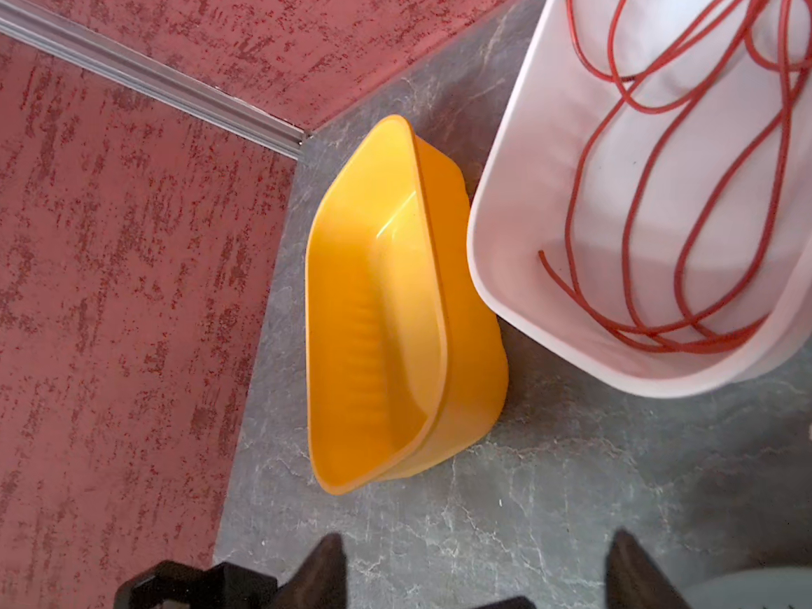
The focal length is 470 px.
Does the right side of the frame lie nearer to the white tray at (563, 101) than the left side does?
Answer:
yes
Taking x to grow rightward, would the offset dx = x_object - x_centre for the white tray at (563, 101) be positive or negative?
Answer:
positive
